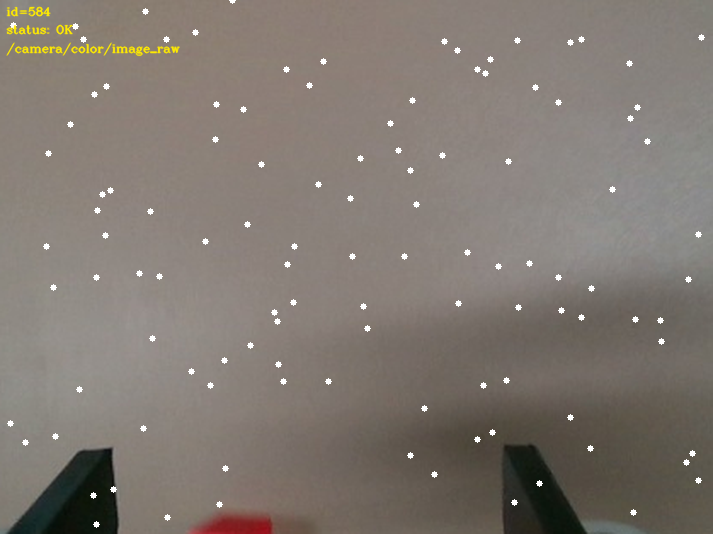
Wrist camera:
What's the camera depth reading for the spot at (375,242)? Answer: 36.9 centimeters.
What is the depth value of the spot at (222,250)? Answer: 40.7 centimeters.
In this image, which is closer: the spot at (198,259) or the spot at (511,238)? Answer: The spot at (511,238).
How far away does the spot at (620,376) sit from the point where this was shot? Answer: 32.2 centimeters.
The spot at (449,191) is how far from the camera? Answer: 35.2 centimeters.
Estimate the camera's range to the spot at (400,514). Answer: 36.6 centimeters.
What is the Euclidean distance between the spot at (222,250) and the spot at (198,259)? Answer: 1.8 centimeters.
